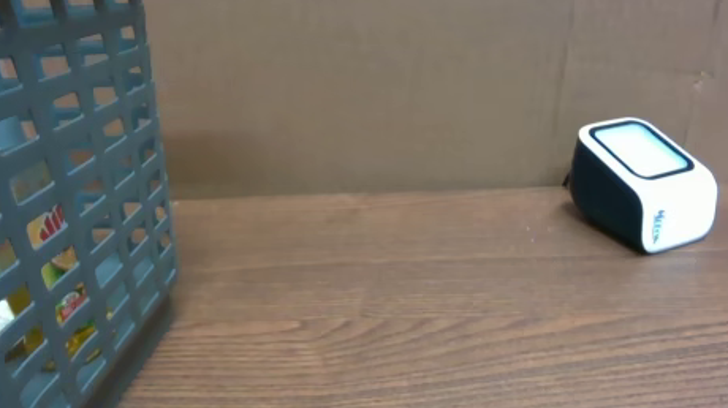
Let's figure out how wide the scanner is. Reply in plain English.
Somewhere near 0.147 m.
